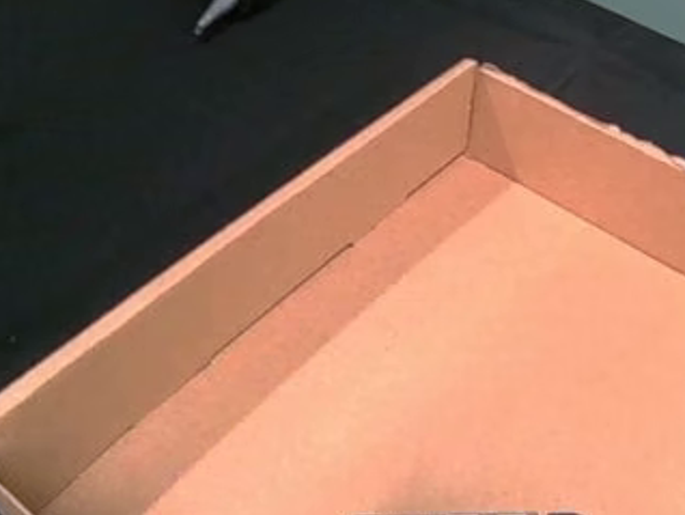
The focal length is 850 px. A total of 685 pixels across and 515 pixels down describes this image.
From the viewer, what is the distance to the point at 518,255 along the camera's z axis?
284mm

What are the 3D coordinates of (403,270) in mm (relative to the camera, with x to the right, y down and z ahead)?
(20, 4, 278)

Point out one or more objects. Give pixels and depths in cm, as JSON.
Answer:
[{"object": "box floor", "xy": [425, 384], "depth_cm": 24.7}]

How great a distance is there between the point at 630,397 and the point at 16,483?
0.17 meters

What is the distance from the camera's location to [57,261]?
0.28 m

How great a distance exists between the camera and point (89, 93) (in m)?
0.34

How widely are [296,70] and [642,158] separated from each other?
15.3 cm

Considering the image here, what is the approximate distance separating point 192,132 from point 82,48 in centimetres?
7.5

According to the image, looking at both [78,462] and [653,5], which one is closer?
[78,462]

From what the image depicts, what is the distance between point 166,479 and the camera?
22.7cm

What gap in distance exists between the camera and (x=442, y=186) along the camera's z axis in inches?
12.12

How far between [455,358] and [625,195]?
0.274ft

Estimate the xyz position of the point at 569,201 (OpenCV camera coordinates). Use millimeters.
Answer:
(81, -20, 296)

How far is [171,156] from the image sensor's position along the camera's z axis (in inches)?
12.54

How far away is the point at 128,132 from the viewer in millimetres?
327

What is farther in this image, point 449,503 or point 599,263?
point 599,263

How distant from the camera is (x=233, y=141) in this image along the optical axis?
32.5 centimetres

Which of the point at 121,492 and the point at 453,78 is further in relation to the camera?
the point at 453,78
